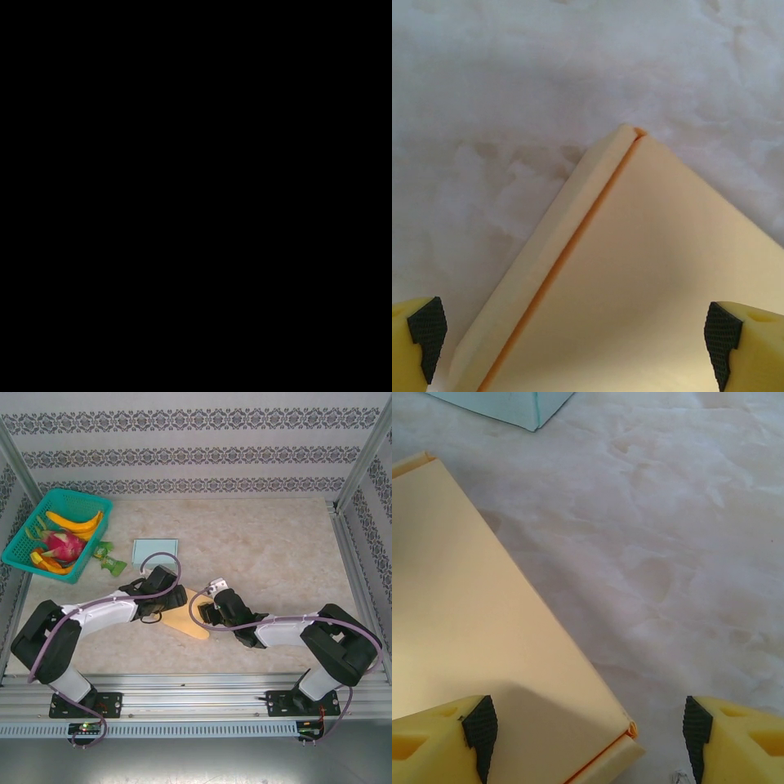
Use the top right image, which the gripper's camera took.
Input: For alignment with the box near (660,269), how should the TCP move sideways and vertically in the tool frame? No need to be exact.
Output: 1 inch to the right / 0 inches up
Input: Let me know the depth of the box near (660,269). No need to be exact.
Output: 4 inches
